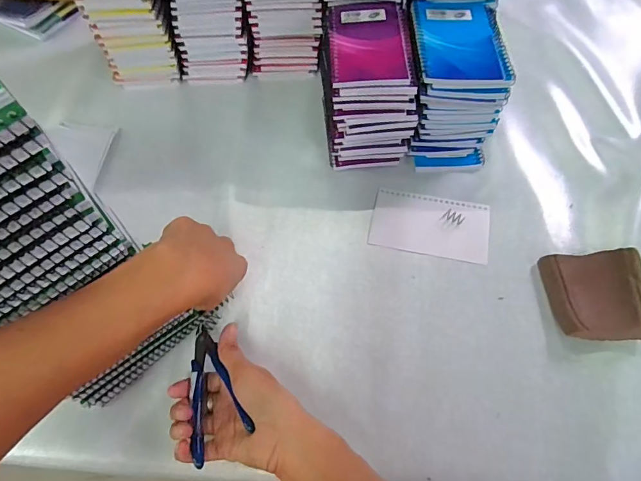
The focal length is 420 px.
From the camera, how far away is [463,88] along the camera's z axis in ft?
1.448

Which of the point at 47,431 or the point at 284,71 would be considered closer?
the point at 47,431

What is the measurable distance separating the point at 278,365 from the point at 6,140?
29.3cm

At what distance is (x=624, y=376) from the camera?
1.275 feet

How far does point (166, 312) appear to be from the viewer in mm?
262

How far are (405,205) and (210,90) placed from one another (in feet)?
1.084

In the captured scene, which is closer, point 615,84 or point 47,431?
point 47,431

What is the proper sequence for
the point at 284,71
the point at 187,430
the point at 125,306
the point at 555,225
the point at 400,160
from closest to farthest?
the point at 125,306 < the point at 187,430 < the point at 555,225 < the point at 400,160 < the point at 284,71

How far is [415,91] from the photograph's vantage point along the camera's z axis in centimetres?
44.1

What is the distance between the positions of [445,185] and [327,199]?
14.4 cm

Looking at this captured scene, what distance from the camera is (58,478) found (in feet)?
3.545

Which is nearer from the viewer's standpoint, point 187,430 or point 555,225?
point 187,430

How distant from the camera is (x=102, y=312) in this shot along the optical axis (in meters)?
0.234

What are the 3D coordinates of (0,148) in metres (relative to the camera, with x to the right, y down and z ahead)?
(-0.144, -0.041, 0.185)

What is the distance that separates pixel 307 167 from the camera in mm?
523

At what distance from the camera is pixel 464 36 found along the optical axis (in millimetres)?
465

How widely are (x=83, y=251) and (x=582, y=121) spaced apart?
0.583 meters

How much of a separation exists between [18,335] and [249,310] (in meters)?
0.235

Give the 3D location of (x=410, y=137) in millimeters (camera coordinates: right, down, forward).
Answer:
(107, -122, 502)

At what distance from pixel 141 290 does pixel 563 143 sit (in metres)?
0.512

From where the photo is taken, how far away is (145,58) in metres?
0.572

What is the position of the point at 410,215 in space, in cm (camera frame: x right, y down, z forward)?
(10.4, -2.8, 48.4)

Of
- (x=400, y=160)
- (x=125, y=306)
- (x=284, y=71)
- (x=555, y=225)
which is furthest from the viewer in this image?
(x=284, y=71)
